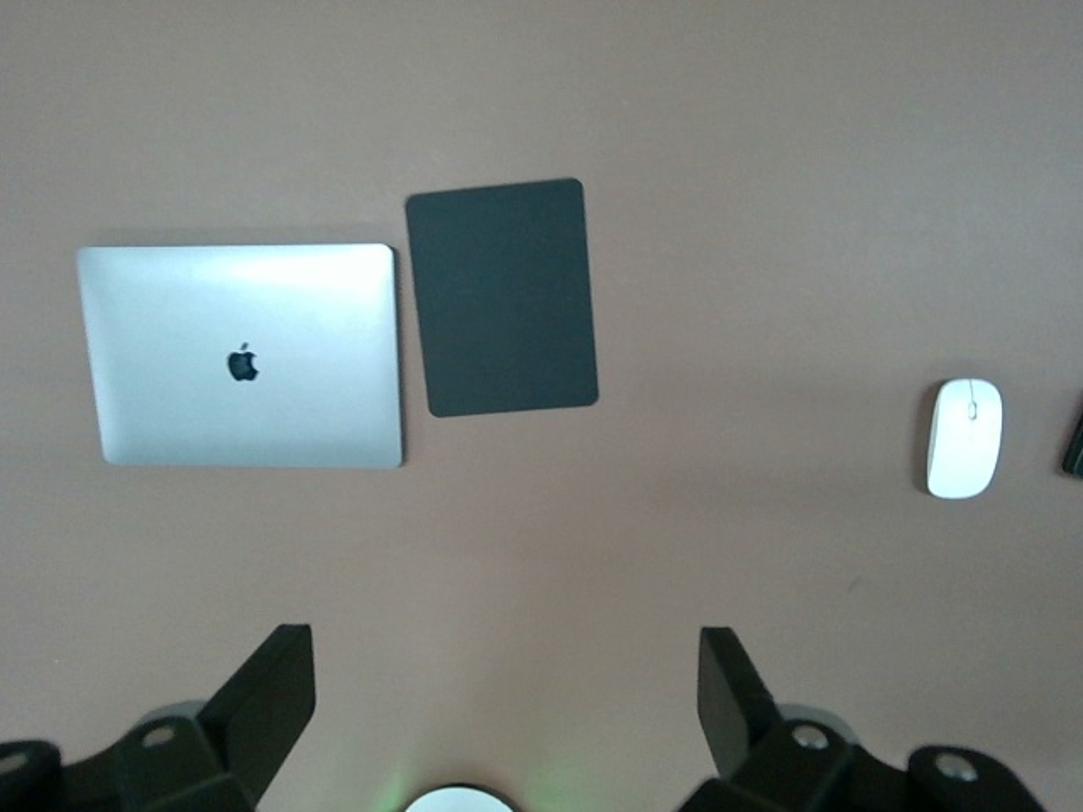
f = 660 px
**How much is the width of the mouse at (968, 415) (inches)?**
2.4 inches, roughly.

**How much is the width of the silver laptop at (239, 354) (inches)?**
8.3 inches, roughly.

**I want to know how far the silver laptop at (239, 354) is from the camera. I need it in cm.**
Looks like 62.3 centimetres.

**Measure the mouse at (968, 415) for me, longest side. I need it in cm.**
Estimated 11.2 centimetres.

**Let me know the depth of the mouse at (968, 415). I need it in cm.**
I'd estimate 58.7 centimetres.

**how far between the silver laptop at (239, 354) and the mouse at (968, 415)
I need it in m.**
About 0.677 metres.

